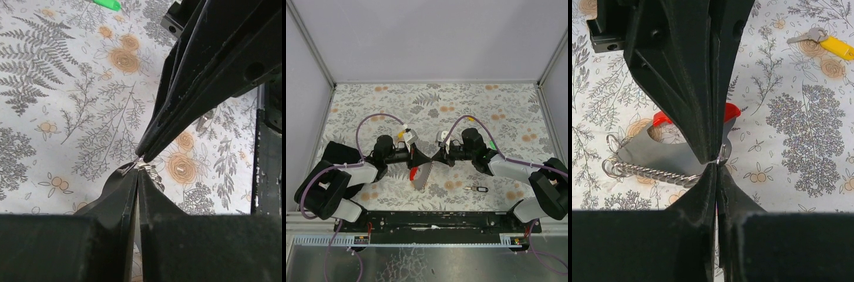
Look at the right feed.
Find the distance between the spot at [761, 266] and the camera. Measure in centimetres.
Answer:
Roughly 3.0 cm from the viewpoint.
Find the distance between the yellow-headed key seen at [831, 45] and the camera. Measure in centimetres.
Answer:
Roughly 29.9 cm from the viewpoint.
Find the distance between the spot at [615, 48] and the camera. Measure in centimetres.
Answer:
Roughly 15.0 cm from the viewpoint.
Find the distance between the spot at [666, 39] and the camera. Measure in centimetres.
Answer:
Roughly 13.4 cm from the viewpoint.
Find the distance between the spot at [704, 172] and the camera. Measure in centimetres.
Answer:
Roughly 12.7 cm from the viewpoint.
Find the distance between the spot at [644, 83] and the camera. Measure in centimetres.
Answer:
Roughly 15.8 cm from the viewpoint.
